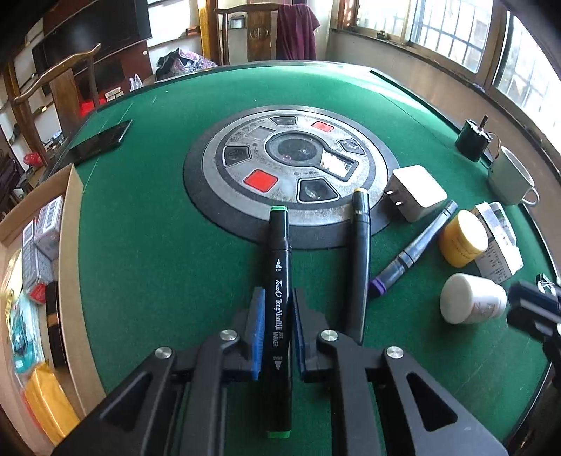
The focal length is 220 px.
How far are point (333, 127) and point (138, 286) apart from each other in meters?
0.262

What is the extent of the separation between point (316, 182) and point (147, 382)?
0.178 meters

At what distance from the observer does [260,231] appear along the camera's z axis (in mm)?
153

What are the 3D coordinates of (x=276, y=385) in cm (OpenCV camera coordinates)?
(-0.1, 7.3, 8.9)

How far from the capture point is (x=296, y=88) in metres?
0.314

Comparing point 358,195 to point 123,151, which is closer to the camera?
point 358,195

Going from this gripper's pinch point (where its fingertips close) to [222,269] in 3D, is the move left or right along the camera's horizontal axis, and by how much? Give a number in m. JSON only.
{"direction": "left", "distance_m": 0.036}

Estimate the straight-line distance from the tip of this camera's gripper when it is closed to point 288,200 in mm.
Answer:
75

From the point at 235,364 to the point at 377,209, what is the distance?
0.514 ft

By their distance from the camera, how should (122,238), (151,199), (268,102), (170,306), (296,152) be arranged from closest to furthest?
(170,306) < (122,238) < (151,199) < (296,152) < (268,102)

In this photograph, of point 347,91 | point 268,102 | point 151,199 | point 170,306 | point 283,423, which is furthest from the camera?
point 347,91

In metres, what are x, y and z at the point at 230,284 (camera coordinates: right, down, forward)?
(-0.030, 0.030, 0.132)

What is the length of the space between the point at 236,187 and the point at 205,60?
5.904 ft

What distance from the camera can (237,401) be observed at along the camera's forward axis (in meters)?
0.094

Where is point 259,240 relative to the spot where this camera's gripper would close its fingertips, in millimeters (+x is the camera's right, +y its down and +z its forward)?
(-13, -33, 19)

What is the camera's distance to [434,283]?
133mm

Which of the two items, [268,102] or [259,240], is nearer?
[259,240]

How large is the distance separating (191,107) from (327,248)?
0.974 ft

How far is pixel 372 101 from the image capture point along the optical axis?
0.308 meters

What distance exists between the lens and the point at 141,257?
0.139m

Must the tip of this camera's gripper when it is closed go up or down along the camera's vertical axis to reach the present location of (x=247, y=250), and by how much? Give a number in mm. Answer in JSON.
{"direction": "up", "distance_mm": 26}

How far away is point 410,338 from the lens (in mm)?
112

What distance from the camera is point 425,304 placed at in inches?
4.87

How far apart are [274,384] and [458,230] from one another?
165mm

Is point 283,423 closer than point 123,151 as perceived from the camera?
Yes

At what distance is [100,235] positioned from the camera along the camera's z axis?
148mm

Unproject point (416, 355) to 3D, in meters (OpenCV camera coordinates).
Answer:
(0.091, 0.078, 0.105)
